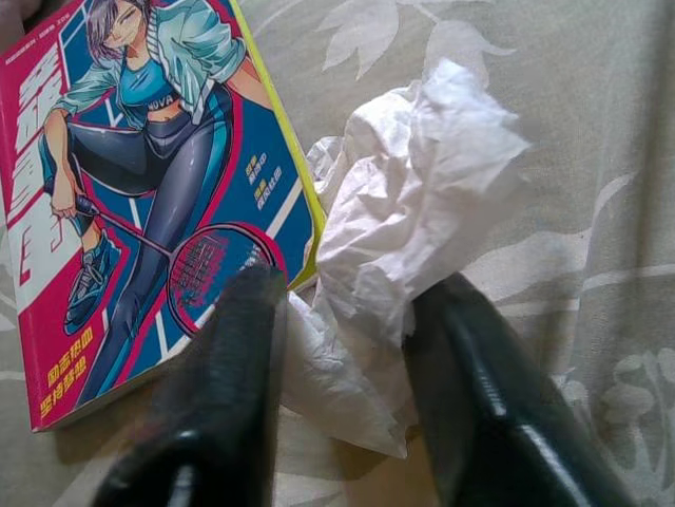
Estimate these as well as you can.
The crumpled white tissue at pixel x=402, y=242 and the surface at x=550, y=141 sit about 2.6 inches from each other.
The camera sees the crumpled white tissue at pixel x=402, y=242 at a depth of 3.3 inches.
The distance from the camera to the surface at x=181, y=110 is 6.8 inches.
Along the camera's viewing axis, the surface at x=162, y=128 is 6.9 inches out.
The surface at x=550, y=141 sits 4.7 inches from the camera.
